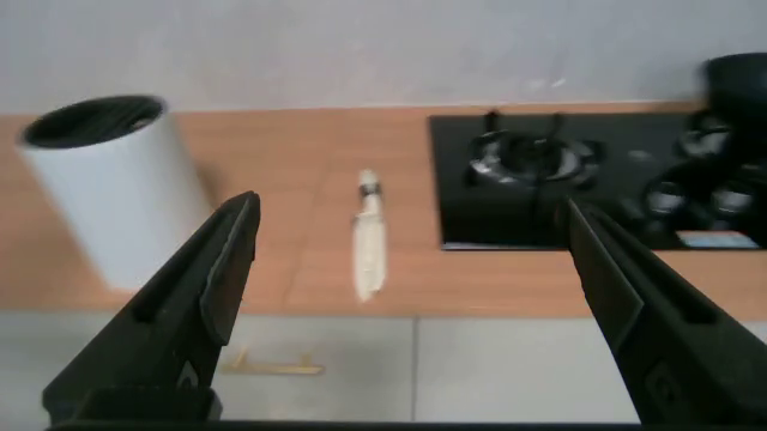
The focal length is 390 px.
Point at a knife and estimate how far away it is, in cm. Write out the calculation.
Pixel: (370, 237)
Edges: (352, 235), (386, 235)
Apparent span = 386 - 352 = 34 px
True span ≈ 4.6 cm
Distance = focal length · true span / apparent span = 390 · 4.6 / 34 = 52.8 cm
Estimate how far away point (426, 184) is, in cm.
63.7
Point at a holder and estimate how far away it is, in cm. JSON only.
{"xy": [114, 192], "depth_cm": 40.3}
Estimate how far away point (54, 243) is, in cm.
57.2
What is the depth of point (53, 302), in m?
0.491
